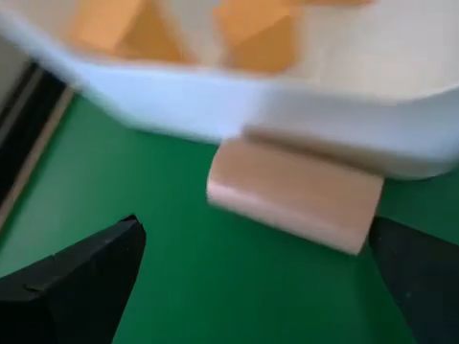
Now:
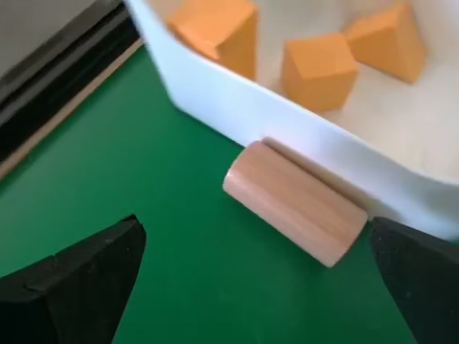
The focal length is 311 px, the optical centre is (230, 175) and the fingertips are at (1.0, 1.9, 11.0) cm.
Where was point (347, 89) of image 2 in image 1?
[294, 37]
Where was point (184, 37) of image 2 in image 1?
[90, 44]
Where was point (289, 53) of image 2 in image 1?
[221, 21]
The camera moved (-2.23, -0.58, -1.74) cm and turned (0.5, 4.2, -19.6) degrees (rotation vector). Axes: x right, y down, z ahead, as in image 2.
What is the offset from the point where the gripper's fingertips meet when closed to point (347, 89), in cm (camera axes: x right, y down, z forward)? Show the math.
In image 1: (294, 37)
Lens distortion: small
With the camera's turn undone = (294, 37) rotated by (-0.5, -4.2, 19.6) degrees = (312, 68)
Disparity in x = 312 - 347 = -35 px
Pixels from centre = 312 - 230 = 82 px
Depth = (focal length · move right - pixels from centre · move ahead) / disparity = (311 · (-2.23) - 82 · (-1.74)) / (-35) = (-693.53 - (-142.68)) / (-35) = -550.85 / (-35) = 15.7 cm
Right of the camera = (x - centre x) · depth / focal length = (347 - 230) · 15.7 / 311 = 5.9 cm
Down from the camera = (y - centre y) · depth / focal length = (89 - 175) · 15.7 / 311 = -4.3 cm
From the fingertips = (right, down, depth) - fingertips = (5.9, -4.3, 15.7) - (1.0, 1.9, 11.0) = (4.9, -6.2, 4.7) cm
If I closed now, would that point be between the fingertips? no
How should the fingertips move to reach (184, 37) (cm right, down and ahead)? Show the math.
In image 1: (90, 44)
Lens distortion: small
With the camera's turn undone = (90, 44) rotated by (-0.5, -4.2, 19.6) degrees = (117, -1)
Disparity in x = 117 - 184 = -67 px
Pixels from centre = 117 - 230 = -113 px
Depth = (focal length · move right - pixels from centre · move ahead) / disparity = (311 · (-2.23) - (-113) · (-1.74)) / (-67) = (-693.53 - 196.62) / (-67) = -890.15 / (-67) = 13.3 cm
Right of the camera = (x - centre x) · depth / focal length = (184 - 230) · 13.3 / 311 = -2.0 cm
Down from the camera = (y - centre y) · depth / focal length = (37 - 175) · 13.3 / 311 = -5.9 cm
From the fingertips = (right, down, depth) - fingertips = (-2.0, -5.9, 13.3) - (1.0, 1.9, 11.0) = (-3.0, -7.8, 2.3) cm
If I closed now, would that point be between the fingertips? no
